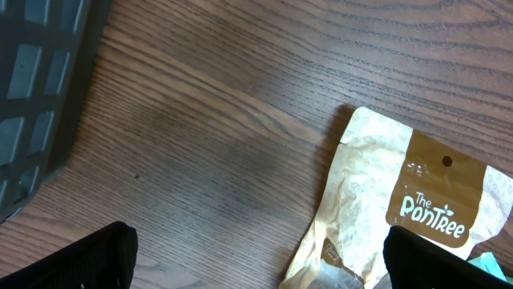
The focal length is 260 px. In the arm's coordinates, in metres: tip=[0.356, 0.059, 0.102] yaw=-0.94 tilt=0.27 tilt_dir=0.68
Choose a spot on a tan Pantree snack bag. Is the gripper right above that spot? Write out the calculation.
Tan Pantree snack bag: at (405, 181)
Going straight down, the gripper lands at: (258, 161)
Error right in the image ~ 0.098 m
Error up in the image ~ -0.005 m
Image right, in the arm's axes = (cos(yaw), sin(yaw)) = (cos(-0.94), sin(-0.94)) = (0.590, -0.808)
Image up, in the arm's axes = (-sin(yaw), cos(yaw)) = (0.808, 0.590)
Move = error right * image right + error up * image up = 0.098 * (0.590, -0.808) + (-0.005) * (0.808, 0.590) = (0.054, -0.082) m
New position = tip + move = (0.356, 0.059) + (0.054, -0.082) = (0.410, -0.023) m
Distance to move = sqrt(0.054**2 + (-0.082)**2) = 0.098 m
Lined up (within 0.02 m)? 0.098 >= 0.02, so no
